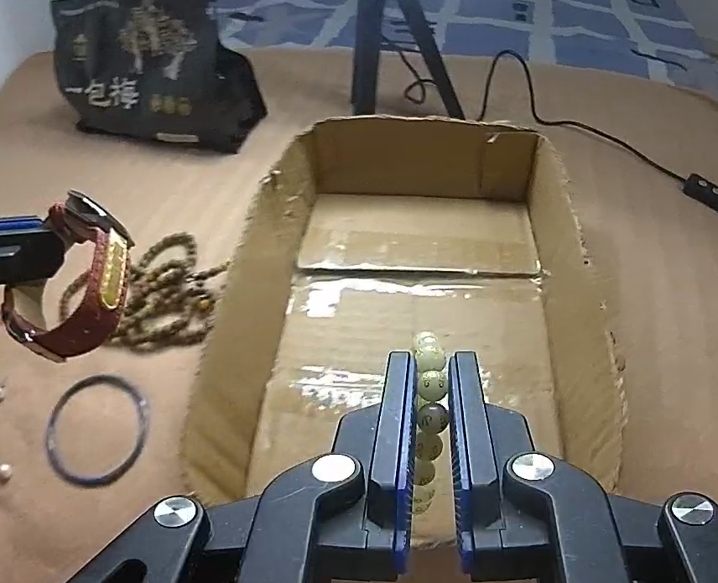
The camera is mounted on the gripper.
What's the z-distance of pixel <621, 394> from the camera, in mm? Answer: Its depth is about 189 millimetres.
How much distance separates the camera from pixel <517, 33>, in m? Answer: The depth is 0.606 metres.
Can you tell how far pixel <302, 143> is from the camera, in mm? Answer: Depth: 336 millimetres.
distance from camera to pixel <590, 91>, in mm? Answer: Around 472 millimetres.
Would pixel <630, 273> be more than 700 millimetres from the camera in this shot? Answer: Nope
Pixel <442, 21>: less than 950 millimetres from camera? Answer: Yep
